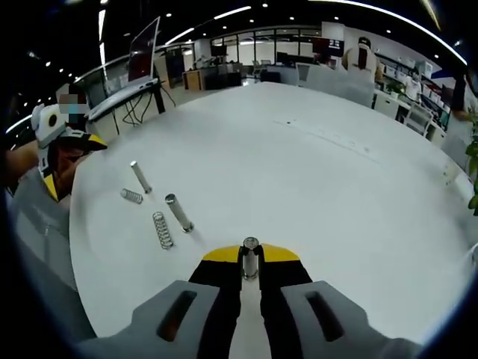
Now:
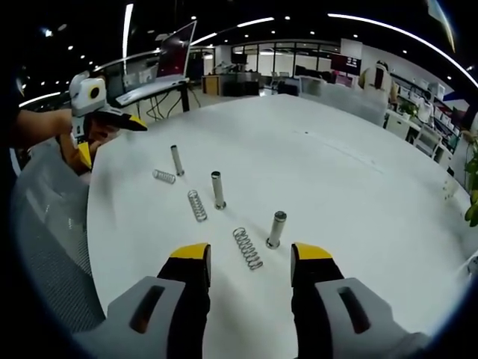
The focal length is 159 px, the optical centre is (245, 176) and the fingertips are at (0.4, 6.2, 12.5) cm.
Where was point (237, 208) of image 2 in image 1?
[206, 228]
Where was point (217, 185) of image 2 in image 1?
[176, 210]
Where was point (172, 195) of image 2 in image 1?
[141, 216]
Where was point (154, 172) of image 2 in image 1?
[122, 191]
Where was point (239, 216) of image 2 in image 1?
[208, 238]
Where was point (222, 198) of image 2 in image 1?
[187, 220]
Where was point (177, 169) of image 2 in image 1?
[143, 187]
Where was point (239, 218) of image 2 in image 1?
[208, 241]
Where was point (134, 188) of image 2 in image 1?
[106, 210]
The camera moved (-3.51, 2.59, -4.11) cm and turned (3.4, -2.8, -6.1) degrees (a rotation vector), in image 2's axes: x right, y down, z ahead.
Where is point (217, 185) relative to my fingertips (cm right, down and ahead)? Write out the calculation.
Match in image 1: (176, 210)
Lens distortion: too large to triangulate
Depth by eye ~ 19.8 cm
Right of the camera = (x - centre x) * depth / focal length = (217 - 245) * 19.8 / 159 = -3.5 cm
Down from the camera = (y - centre y) * depth / focal length = (185 - 176) * 19.8 / 159 = 1.1 cm
From the fingertips = (right, down, depth) - fingertips = (-3.5, 1.1, 19.8) - (0.4, 6.2, 12.5) = (-3.9, -5.1, 7.3) cm
Between the fingers? no
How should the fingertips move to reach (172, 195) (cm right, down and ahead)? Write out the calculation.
Match in image 1: (141, 216)
Lens distortion: too large to triangulate
Depth by eye ~ 24.0 cm
Right of the camera ~ -11.9 cm
Down from the camera ~ 3.2 cm
From the fingertips = (right, down, depth) - fingertips = (-11.9, 3.2, 24.0) - (0.4, 6.2, 12.5) = (-12.3, -3.0, 11.5) cm
Between the fingers? no
